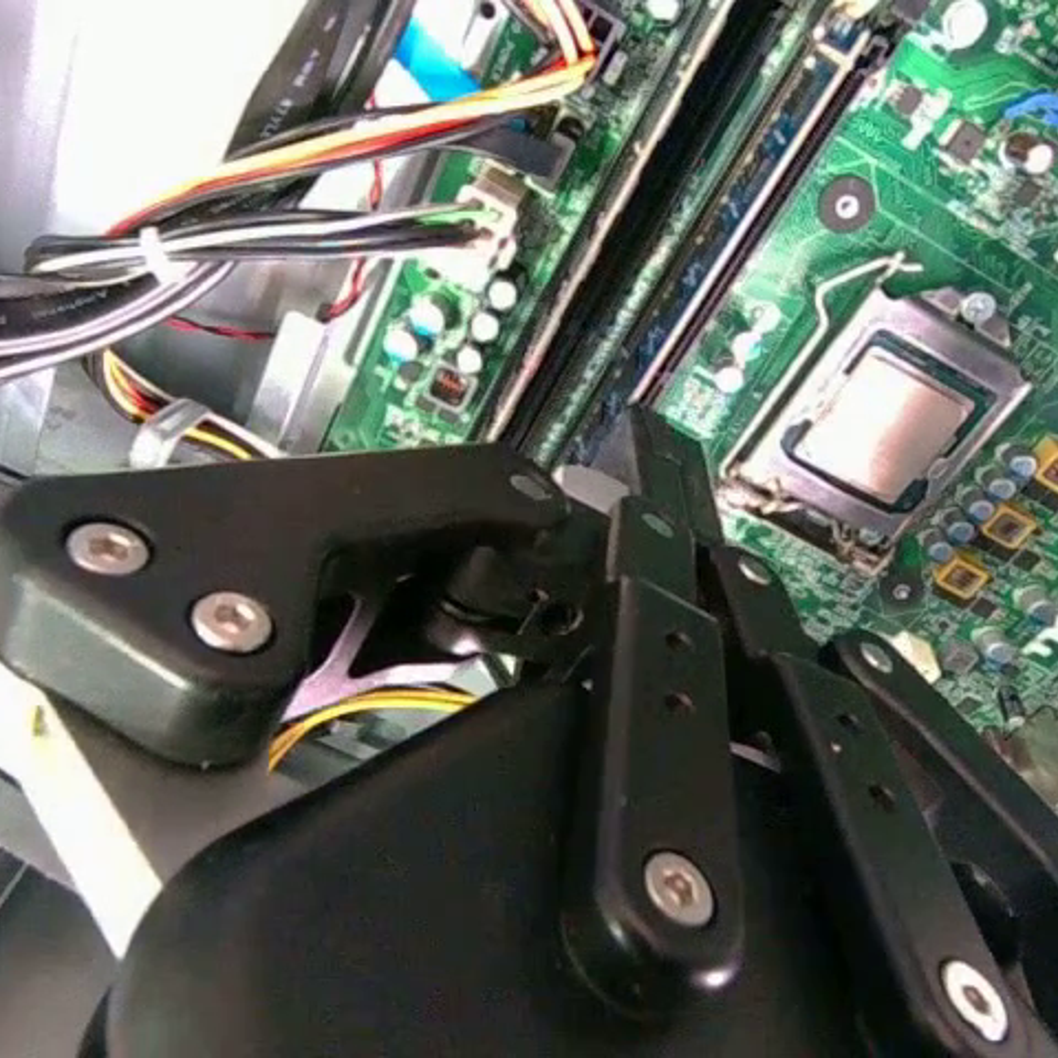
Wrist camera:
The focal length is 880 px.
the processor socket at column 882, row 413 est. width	5.8 centimeters
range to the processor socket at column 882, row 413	20.6 centimeters
